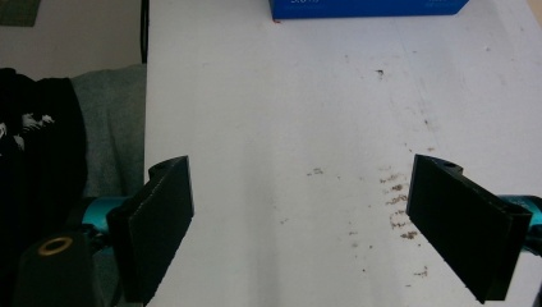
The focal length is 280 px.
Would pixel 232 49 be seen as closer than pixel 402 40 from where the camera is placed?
Yes

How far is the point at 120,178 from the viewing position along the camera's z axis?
355 mm

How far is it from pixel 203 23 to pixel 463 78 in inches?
12.30

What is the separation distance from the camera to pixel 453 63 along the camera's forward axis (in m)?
0.334

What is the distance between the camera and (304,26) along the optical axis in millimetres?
331

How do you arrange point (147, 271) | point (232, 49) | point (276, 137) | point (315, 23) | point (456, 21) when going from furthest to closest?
point (456, 21) > point (315, 23) > point (232, 49) > point (276, 137) > point (147, 271)

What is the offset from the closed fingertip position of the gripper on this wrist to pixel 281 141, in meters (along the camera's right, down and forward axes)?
(0.002, -0.018, 0.167)

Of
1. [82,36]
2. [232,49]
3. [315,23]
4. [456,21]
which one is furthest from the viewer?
[82,36]

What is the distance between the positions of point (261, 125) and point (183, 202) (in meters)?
0.195

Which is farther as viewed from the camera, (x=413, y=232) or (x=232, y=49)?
(x=232, y=49)

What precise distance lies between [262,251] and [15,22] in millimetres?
1351

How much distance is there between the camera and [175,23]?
316mm

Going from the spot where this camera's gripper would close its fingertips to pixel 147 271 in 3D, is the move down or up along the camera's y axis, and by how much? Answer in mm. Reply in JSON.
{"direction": "down", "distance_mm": 24}

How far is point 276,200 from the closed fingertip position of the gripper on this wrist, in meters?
0.152

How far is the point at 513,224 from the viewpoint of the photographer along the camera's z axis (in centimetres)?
6.1

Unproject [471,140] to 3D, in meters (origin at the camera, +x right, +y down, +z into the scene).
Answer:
(0.218, -0.014, 0.301)

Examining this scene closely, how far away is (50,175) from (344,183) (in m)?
0.319

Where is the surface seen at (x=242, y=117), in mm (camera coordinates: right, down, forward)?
(-29, -37, 284)

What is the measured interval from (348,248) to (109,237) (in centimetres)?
22.2

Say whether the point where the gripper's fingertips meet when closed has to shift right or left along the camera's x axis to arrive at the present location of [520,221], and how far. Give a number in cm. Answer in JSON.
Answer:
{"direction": "right", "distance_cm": 4.7}

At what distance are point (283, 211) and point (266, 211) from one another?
1.5 cm

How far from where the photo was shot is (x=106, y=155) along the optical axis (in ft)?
1.163

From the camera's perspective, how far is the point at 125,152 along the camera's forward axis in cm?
36.2

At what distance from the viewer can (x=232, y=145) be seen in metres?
0.274

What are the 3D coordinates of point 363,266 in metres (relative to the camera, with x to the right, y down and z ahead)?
(0.083, 0.101, 0.246)

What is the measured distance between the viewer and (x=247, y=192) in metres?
0.259
